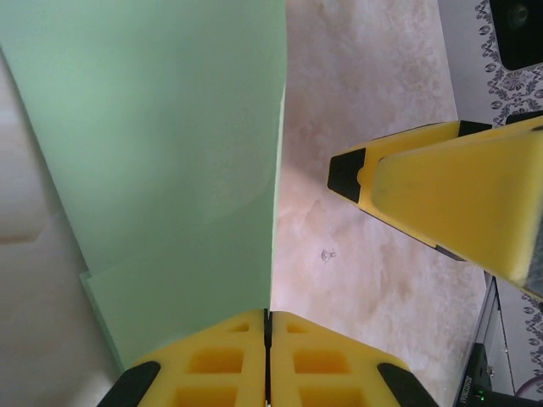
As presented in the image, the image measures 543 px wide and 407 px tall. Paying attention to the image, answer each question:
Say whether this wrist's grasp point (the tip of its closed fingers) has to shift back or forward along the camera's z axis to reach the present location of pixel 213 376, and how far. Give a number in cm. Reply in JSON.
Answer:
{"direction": "back", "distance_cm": 3.4}

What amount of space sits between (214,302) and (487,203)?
0.300 ft

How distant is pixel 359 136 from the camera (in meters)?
0.231

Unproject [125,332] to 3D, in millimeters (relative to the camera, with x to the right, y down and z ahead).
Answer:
(-41, 37, 96)

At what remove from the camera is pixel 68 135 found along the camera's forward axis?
0.090 meters

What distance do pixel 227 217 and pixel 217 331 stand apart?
6.1cm

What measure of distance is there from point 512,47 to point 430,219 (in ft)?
0.361

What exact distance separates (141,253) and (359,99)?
0.194 meters

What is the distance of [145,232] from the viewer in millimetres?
105

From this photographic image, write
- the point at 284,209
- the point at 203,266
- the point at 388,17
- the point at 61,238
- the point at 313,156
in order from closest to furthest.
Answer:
the point at 61,238
the point at 203,266
the point at 284,209
the point at 313,156
the point at 388,17

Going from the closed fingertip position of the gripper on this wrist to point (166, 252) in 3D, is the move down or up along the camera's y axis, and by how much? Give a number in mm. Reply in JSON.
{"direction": "up", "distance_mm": 19}

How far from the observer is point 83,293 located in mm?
90

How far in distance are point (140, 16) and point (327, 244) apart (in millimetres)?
136

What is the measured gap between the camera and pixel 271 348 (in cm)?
6.9

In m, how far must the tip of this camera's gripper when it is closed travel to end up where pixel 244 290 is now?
0.041

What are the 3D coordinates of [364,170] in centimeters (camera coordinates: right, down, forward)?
(4.2, -1.5, 14.1)

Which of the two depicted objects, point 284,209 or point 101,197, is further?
point 284,209

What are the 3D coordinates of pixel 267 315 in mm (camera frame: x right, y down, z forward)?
(0, 28, 86)

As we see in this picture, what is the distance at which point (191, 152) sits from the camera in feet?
0.400

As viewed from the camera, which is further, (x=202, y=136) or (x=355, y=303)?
(x=355, y=303)

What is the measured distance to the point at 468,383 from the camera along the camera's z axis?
0.363 metres

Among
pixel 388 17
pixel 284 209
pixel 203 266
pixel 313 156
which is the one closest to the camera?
pixel 203 266

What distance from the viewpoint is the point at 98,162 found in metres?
0.096

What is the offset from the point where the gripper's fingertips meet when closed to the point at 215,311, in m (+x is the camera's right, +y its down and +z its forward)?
(-0.019, 0.004, 0.028)

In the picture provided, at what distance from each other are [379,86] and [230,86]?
175 mm

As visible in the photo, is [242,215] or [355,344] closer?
[355,344]

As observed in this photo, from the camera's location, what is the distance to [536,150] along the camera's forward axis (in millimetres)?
69
